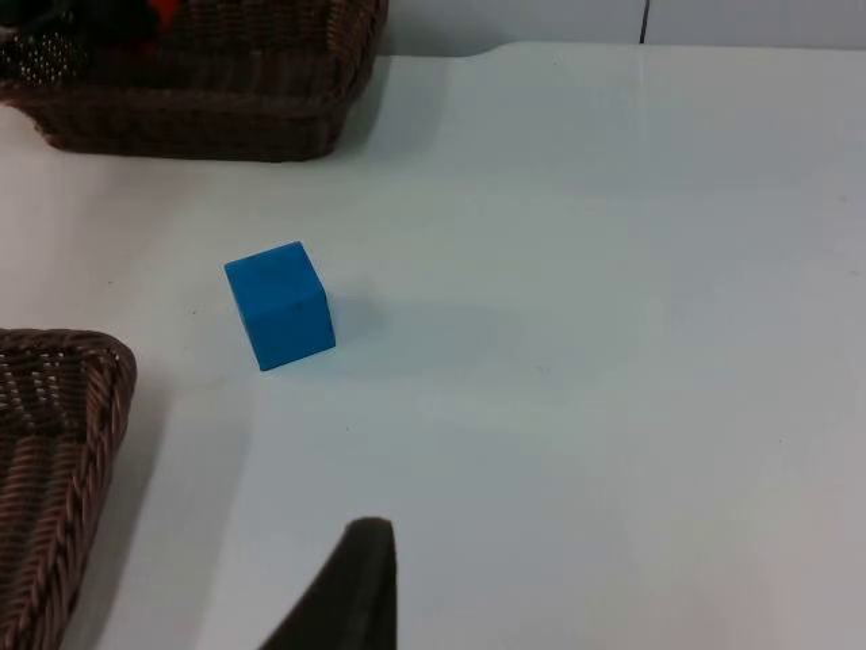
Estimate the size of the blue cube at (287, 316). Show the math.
Real span ≈ 6.8 cm
Edges: (265, 252), (301, 358)
Apparent span = √((301 − 265)² + (358 − 252)²) = 112 px
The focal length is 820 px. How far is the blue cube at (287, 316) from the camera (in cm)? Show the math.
Distance from the camera = focal length × real span ÷ apparent span = 820 × 6.8 ÷ 112 = 49.8 cm
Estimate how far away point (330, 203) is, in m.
0.60
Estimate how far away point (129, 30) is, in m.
0.57
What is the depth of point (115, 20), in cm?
55.8
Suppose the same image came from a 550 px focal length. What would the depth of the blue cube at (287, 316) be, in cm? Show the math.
Distance from the camera = focal length × real span ÷ apparent span = 550 × 6.8 ÷ 112 = 33.4 cm
